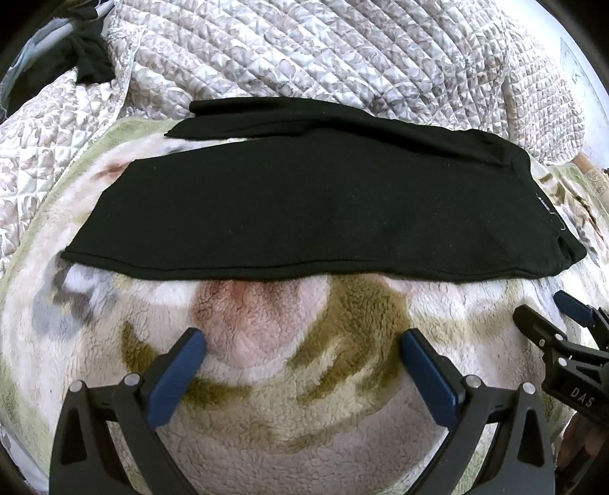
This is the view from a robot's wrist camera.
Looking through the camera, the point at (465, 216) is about seventeen centimetres away.
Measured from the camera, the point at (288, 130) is twenty-three centimetres away.
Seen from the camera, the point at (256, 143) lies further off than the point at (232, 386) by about twelve centimetres.
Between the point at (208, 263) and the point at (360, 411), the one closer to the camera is the point at (360, 411).
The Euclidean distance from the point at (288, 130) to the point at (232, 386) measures twenty-five centimetres.
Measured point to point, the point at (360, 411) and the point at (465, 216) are eighteen centimetres apart.
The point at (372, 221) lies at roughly fifteen centimetres from the camera.
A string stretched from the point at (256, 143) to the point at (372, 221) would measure fifteen centimetres.
